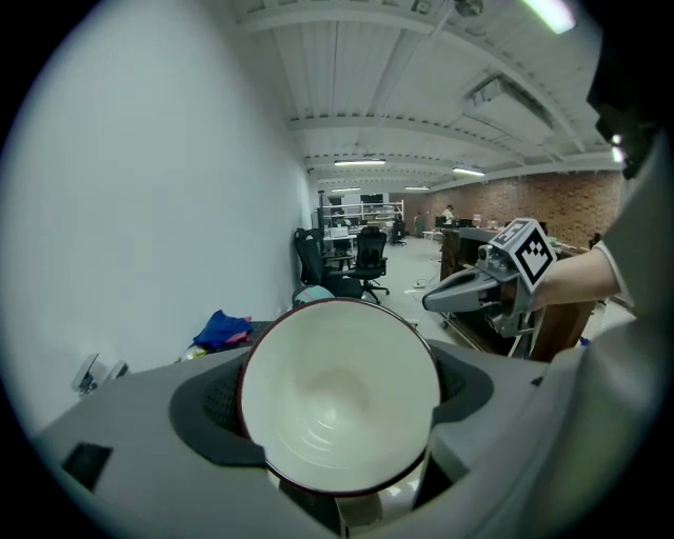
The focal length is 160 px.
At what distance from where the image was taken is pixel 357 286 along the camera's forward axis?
6.156 feet

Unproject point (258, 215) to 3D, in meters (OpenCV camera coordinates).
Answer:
(-0.588, -0.392, 1.069)

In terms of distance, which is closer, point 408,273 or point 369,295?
point 369,295

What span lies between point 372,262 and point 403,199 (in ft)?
13.390

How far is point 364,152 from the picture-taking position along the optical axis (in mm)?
3430

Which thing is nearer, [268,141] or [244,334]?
[244,334]

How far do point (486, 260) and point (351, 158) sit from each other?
4.532 m

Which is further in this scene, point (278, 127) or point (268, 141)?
point (278, 127)

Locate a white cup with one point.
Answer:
(339,396)

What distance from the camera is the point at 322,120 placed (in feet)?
6.428

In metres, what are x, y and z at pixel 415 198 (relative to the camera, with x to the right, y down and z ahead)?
(2.785, -2.535, 5.157)

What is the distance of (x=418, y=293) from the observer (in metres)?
2.357

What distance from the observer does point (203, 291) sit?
51.2 centimetres

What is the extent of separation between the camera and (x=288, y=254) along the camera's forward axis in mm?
1847

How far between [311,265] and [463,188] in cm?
600.2

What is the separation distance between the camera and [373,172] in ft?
15.088

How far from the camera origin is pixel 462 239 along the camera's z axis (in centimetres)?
117.4

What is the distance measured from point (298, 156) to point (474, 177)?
5.378 meters
